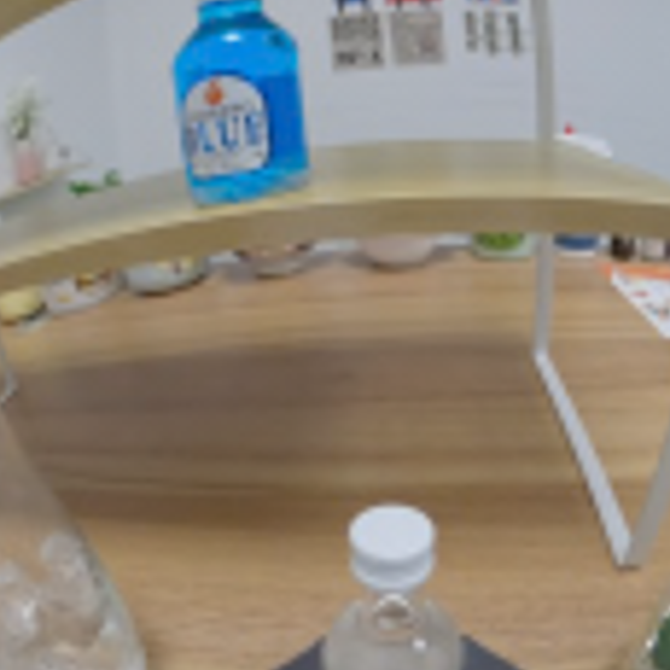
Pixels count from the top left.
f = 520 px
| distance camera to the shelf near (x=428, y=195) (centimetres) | 12.8 |
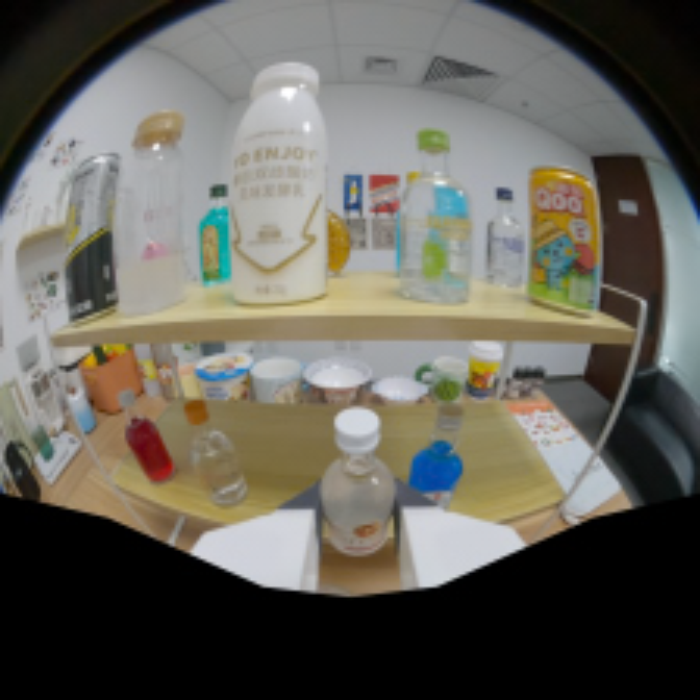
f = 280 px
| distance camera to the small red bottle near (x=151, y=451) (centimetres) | 18.8 |
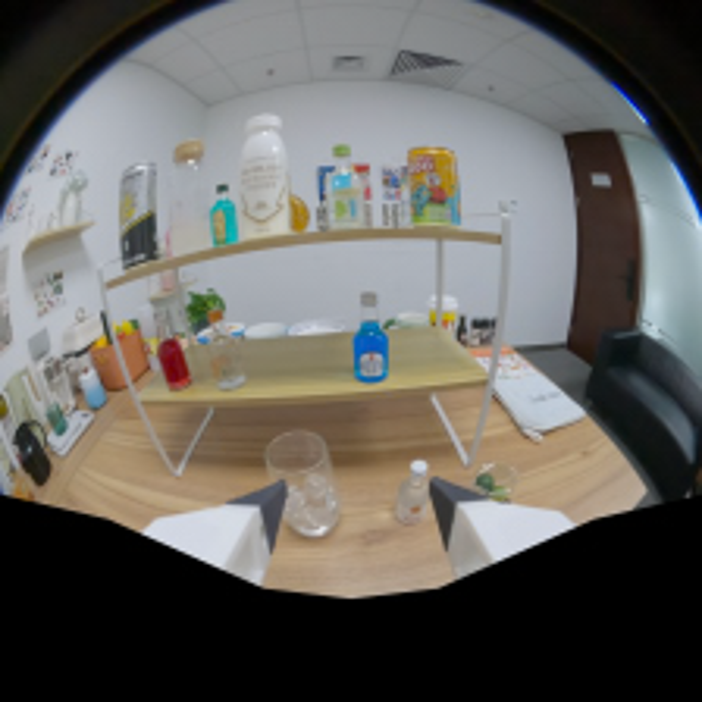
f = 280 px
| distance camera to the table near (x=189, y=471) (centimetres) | 37.4 |
